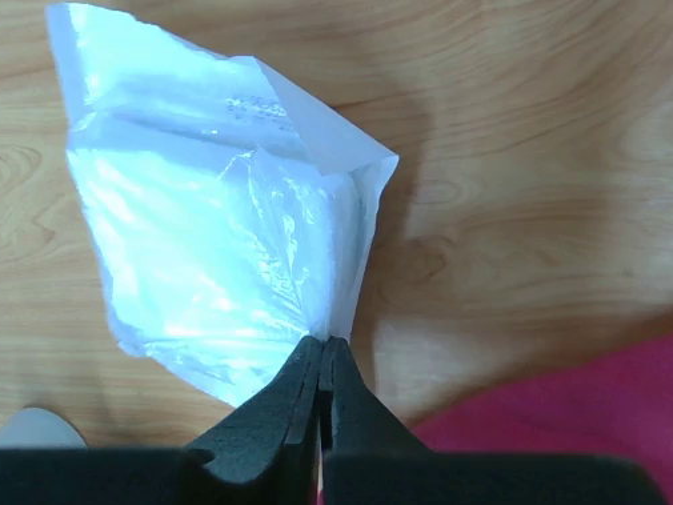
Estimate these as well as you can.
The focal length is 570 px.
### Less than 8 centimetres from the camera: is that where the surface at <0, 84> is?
Nope

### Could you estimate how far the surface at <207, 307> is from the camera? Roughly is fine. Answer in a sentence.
Seen from the camera, the surface at <207, 307> lies at a depth of 16 centimetres.

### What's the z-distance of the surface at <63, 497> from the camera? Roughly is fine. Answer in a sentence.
The camera is separated from the surface at <63, 497> by 3 centimetres.

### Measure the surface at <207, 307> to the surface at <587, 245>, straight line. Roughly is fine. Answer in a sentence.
Taking depth into account, the surface at <207, 307> and the surface at <587, 245> are 10 centimetres apart.

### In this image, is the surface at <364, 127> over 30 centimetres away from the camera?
Nope

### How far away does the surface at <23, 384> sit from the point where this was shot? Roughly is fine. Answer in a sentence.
The surface at <23, 384> has a depth from the camera of 24 centimetres.

